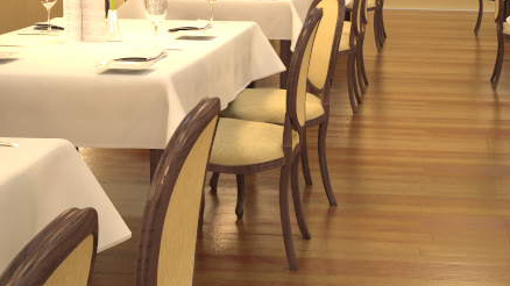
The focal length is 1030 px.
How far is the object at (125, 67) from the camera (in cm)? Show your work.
Edge pixels: (96, 65), (153, 67)
True span ≈ 19.6 cm
Span in the image = √((153 − 96)² + (67 − 65)²) = 57 px
Distance from the camera = focal length × true span ÷ span in the image = 1030 × 19.6 ÷ 57 = 354.2 cm
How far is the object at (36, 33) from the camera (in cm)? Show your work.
Edge pixels: (18, 33), (55, 34)
True span ≈ 15.7 cm
Span in the image = √((55 − 18)² + (34 − 33)²) = 37 px
Distance from the camera = focal length × true span ÷ span in the image = 1030 × 15.7 ÷ 37 = 437.1 cm
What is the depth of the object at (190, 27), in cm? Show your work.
Edge pixels: (168, 27), (212, 25)
True span ≈ 20.1 cm
Span in the image = √((212 − 168)² + (27 − 25)²) = 44 px
Distance from the camera = focal length × true span ÷ span in the image = 1030 × 20.1 ÷ 44 = 470.5 cm
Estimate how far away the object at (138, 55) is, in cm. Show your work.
Edge pixels: (112, 59), (161, 58)
True span ≈ 18.0 cm
Span in the image = √((161 − 112)² + (59 − 58)²) = 49 px
Distance from the camera = focal length × true span ÷ span in the image = 1030 × 18.0 ÷ 49 = 378.4 cm
